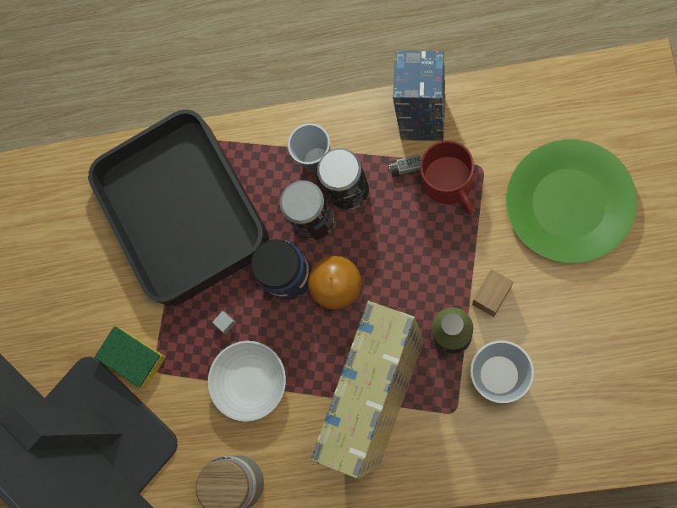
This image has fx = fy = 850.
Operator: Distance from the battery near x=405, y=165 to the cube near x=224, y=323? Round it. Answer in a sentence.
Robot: The battery near x=405, y=165 lies at a distance from the cube near x=224, y=323 of about 0.4 m.
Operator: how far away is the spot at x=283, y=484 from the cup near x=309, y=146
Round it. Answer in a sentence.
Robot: The distance of the cup near x=309, y=146 from the spot at x=283, y=484 is about 0.5 m.
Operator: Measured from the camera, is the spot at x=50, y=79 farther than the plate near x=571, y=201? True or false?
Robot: true
